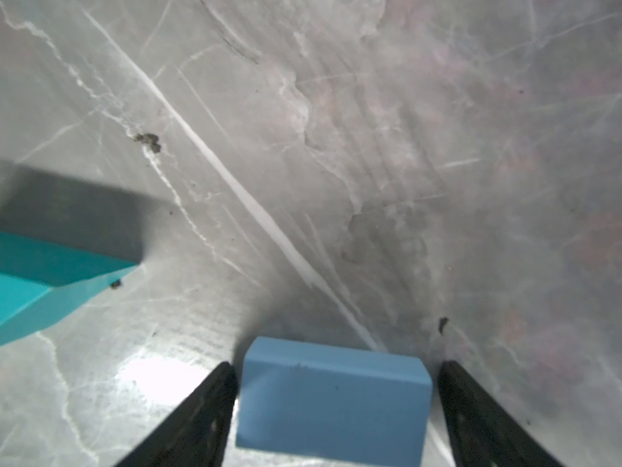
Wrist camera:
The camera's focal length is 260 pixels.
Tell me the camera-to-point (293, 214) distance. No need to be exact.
9 cm.
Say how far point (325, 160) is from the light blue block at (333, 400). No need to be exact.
7 cm.
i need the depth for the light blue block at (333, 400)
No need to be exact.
8 cm.
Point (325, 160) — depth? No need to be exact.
9 cm.
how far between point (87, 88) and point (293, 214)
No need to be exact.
8 cm.
